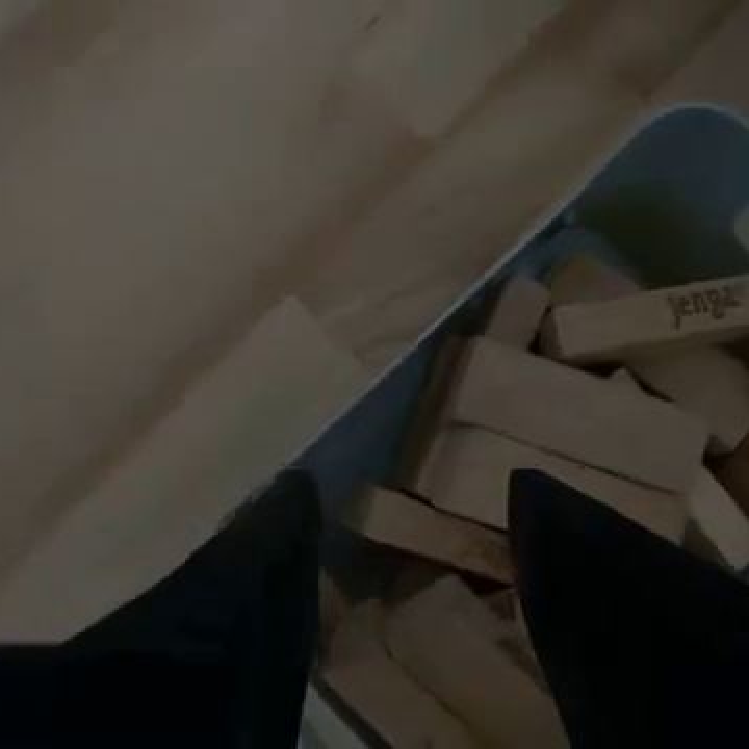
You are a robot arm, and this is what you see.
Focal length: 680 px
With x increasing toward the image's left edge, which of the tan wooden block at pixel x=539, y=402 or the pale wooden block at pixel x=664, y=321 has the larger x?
the tan wooden block

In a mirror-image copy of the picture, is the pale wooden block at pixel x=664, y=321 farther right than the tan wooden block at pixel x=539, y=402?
no

